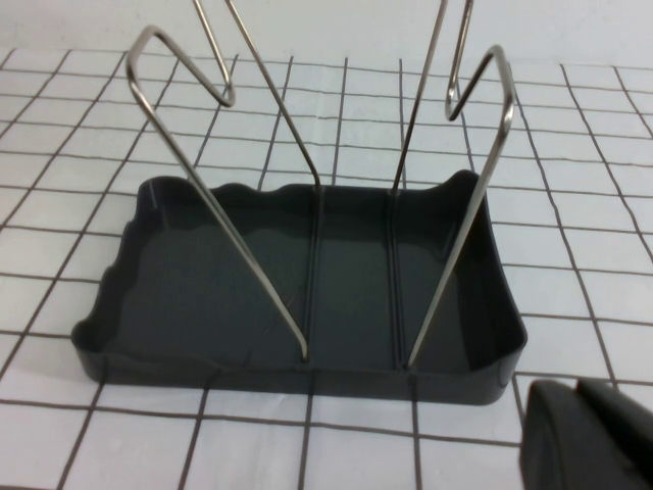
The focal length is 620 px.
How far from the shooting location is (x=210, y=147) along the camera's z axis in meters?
0.459

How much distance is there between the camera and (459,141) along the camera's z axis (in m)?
0.487

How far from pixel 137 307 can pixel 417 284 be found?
159 millimetres

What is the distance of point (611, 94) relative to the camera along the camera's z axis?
1.827 feet

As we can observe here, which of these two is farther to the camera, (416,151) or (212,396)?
(416,151)

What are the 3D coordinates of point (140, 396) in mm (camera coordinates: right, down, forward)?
(-88, 66, 298)

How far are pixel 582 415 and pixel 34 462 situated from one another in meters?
0.248

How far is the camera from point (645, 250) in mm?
403

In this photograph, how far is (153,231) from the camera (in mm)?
380

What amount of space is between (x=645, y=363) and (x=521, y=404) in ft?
0.262

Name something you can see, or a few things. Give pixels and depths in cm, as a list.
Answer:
- rack (307, 296): 35.1 cm

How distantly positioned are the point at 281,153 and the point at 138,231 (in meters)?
0.136

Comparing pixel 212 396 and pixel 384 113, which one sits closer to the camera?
pixel 212 396

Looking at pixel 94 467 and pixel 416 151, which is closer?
pixel 94 467

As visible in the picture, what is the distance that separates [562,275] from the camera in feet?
1.251

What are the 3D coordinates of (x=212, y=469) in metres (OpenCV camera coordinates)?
(-0.049, 0.093, 0.274)

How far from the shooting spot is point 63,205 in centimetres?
40.0

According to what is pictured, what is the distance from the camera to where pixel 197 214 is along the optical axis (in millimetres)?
395
